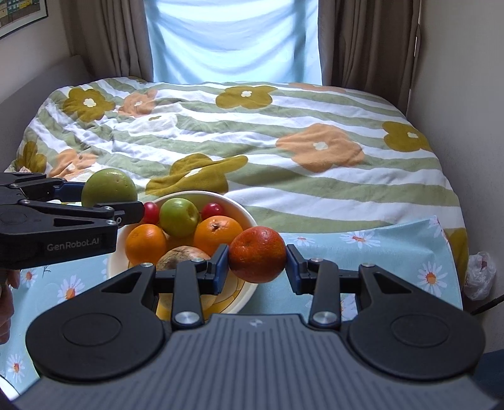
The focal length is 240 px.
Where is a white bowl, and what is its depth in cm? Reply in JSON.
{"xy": [118, 261], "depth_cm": 26.4}
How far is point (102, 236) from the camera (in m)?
0.114
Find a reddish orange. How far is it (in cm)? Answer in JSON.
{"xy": [258, 254], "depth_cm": 12.3}
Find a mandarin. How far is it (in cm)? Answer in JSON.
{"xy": [219, 229], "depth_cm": 26.1}
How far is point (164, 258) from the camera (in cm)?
22.5
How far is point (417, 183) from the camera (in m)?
0.572
